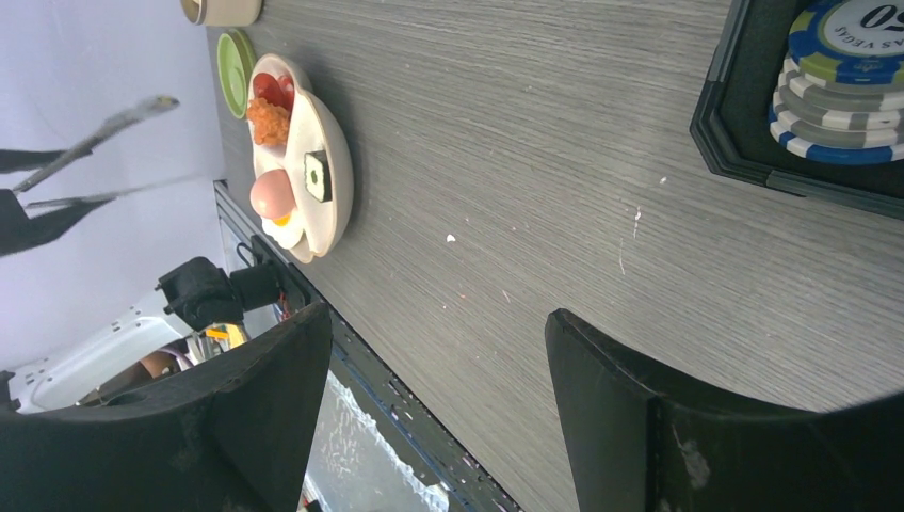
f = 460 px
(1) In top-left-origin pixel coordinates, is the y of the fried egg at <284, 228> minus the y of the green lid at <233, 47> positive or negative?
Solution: positive
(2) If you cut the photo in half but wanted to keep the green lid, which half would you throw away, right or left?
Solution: right
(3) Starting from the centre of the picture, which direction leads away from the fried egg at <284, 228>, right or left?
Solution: right
